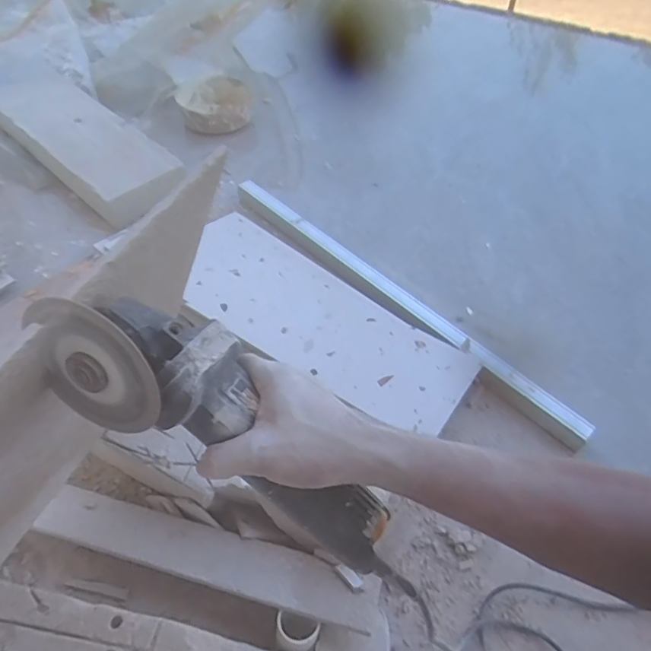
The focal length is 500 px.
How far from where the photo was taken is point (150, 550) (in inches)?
23.49

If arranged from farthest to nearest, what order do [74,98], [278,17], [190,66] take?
[278,17], [190,66], [74,98]

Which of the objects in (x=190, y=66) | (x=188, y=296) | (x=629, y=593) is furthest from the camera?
(x=190, y=66)

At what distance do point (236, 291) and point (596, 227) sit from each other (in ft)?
2.57

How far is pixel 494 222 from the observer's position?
1.13 m

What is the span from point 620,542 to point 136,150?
1.16 metres

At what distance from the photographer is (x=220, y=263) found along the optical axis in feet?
3.09

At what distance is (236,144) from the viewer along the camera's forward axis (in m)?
1.33

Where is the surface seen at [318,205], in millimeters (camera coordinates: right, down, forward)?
(-16, -273, 1127)

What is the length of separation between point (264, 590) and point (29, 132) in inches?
45.09

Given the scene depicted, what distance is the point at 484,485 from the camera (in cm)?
31.9

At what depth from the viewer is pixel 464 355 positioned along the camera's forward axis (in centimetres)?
79.6

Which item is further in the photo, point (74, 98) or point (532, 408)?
point (74, 98)

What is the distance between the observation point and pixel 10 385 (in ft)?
0.92

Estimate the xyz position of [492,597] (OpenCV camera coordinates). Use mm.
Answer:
(204, 333, 606)

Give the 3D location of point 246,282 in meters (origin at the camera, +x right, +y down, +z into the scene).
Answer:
(-0.144, -0.078, 0.896)

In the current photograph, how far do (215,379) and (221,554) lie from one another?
35.2cm

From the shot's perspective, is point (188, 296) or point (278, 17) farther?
point (278, 17)

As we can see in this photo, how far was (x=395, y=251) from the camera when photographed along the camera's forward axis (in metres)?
1.02

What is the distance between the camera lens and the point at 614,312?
90.2 cm

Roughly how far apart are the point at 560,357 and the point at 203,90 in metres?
1.20

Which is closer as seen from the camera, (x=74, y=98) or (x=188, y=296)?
(x=188, y=296)

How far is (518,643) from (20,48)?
71.79 inches
